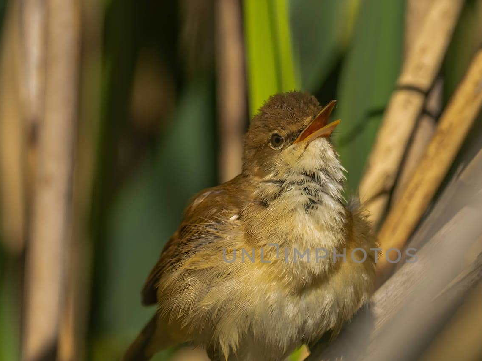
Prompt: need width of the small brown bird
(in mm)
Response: 60 mm.

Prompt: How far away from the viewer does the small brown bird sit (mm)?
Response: 267 mm.

